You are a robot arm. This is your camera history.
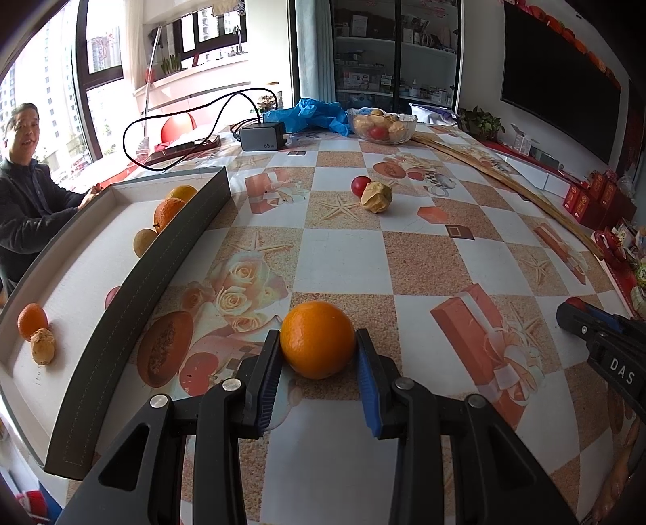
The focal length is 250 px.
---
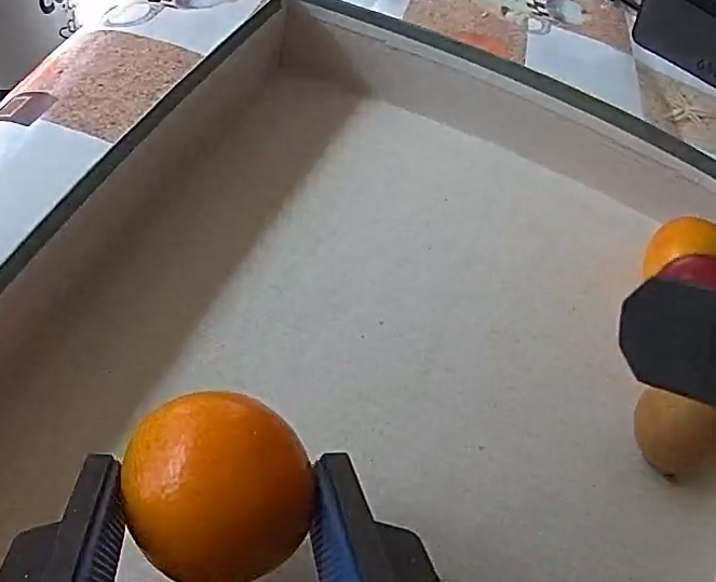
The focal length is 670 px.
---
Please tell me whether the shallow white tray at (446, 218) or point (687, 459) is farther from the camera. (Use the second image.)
shallow white tray at (446, 218)
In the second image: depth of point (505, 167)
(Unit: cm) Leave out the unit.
23.9
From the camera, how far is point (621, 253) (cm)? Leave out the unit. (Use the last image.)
22.3
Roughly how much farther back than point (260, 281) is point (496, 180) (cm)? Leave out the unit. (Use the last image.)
4.7
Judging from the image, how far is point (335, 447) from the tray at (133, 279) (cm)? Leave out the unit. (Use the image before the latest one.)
14.3
